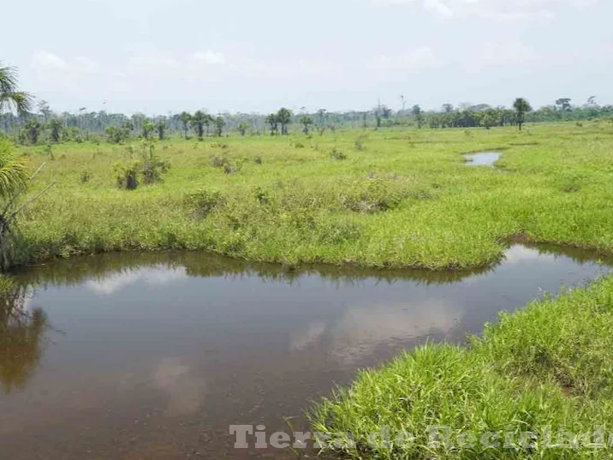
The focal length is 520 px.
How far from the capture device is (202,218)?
18.9m

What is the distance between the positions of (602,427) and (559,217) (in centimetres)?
1333

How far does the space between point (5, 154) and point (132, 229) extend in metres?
5.05

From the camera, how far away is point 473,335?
10.3m

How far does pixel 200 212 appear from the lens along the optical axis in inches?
758

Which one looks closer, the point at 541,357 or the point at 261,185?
the point at 541,357

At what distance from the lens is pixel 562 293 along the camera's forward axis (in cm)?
1233

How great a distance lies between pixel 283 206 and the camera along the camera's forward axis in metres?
20.1

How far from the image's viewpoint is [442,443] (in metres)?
6.54

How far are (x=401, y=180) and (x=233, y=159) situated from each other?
14.2 m

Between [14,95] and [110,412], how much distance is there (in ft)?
33.6

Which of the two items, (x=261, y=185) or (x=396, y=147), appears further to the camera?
(x=396, y=147)

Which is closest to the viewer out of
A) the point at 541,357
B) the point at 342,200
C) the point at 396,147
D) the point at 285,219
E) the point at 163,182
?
the point at 541,357

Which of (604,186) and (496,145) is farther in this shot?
(496,145)

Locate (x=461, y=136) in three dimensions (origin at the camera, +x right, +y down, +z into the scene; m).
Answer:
(20.04, -12.19, 69.45)

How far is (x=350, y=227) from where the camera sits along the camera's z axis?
17.1 meters

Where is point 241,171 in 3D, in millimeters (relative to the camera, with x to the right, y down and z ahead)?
(-4005, -3597, 31724)

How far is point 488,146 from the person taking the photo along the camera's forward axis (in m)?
54.5

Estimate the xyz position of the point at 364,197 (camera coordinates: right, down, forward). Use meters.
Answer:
(2.38, -1.36, 21.83)

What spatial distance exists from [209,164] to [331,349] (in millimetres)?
25610

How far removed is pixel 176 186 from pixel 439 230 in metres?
14.5

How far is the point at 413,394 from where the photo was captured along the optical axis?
745 cm

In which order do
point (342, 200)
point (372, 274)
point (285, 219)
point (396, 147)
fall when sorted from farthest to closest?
1. point (396, 147)
2. point (342, 200)
3. point (285, 219)
4. point (372, 274)
